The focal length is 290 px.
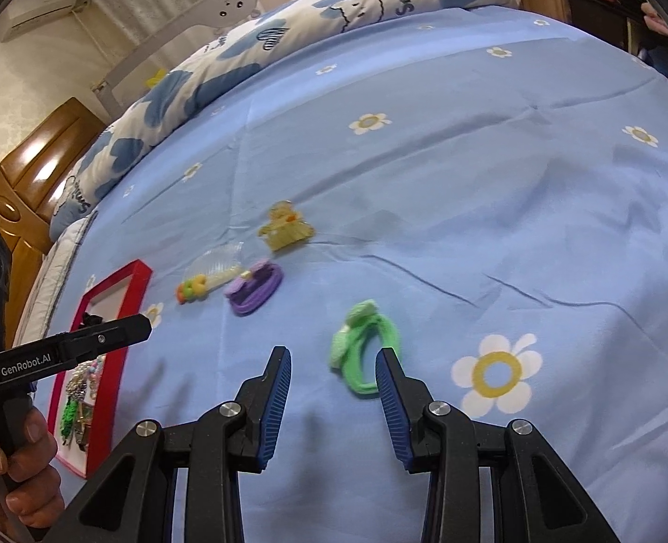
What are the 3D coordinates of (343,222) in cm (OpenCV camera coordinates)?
(0.8, -3.9, 23.1)

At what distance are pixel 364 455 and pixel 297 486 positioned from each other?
0.04 metres

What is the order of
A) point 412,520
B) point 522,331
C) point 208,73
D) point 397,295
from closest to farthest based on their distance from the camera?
point 412,520, point 522,331, point 397,295, point 208,73

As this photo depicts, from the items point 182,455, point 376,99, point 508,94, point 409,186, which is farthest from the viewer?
point 376,99

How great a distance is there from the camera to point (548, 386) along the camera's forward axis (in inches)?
3.88

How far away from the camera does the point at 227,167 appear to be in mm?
390

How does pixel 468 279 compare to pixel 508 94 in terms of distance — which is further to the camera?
pixel 508 94

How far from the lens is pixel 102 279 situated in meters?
0.41

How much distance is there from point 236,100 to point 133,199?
357 millimetres

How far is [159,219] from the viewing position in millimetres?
409

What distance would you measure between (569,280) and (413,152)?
0.18m

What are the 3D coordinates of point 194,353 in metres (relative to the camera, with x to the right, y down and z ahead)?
(-0.117, 0.068, 0.216)

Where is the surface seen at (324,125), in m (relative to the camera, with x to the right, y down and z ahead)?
(-0.011, -0.192, 0.344)

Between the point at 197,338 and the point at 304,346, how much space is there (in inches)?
4.29

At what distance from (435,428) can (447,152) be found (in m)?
0.23

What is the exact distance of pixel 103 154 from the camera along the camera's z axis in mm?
710

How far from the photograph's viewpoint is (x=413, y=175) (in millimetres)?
231

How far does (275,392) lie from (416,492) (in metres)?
0.09

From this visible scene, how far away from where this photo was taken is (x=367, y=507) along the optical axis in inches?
4.18

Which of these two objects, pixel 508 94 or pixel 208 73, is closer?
pixel 508 94

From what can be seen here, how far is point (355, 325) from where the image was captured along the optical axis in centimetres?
16.0

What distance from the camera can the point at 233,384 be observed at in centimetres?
18.4

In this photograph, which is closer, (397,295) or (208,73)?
(397,295)
